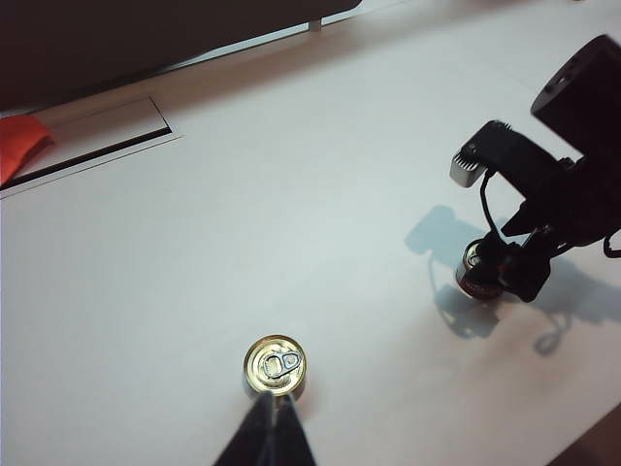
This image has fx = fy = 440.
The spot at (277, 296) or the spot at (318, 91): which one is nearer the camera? The spot at (277, 296).
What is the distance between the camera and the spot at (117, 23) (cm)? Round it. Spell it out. Sixty centimetres.
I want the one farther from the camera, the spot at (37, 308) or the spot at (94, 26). The spot at (94, 26).
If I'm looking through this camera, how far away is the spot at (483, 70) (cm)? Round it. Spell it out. Seventy-three centimetres.
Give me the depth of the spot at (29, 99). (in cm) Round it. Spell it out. Sixty-one centimetres.
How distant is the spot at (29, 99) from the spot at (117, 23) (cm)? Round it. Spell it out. Sixteen centimetres.
